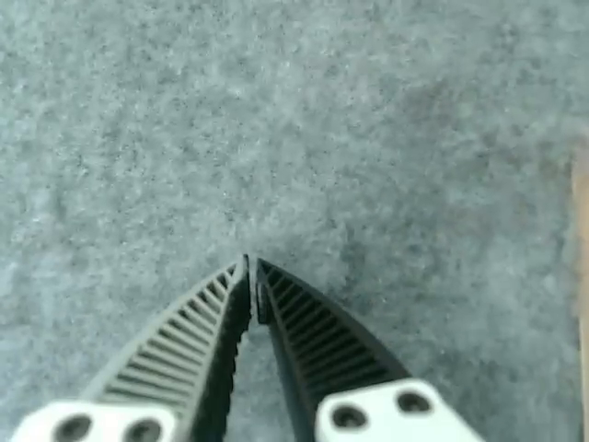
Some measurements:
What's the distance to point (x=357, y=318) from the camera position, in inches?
Somewhere near 5.6 in.

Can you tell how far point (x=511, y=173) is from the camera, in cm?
The camera is 15.5 cm from point (x=511, y=173).

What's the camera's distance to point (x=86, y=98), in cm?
Looks like 14.7 cm.

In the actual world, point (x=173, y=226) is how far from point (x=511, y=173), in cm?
Close to 12.4 cm.

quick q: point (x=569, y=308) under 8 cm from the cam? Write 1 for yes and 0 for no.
0

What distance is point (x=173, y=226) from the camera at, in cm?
Depth: 14.2 cm.

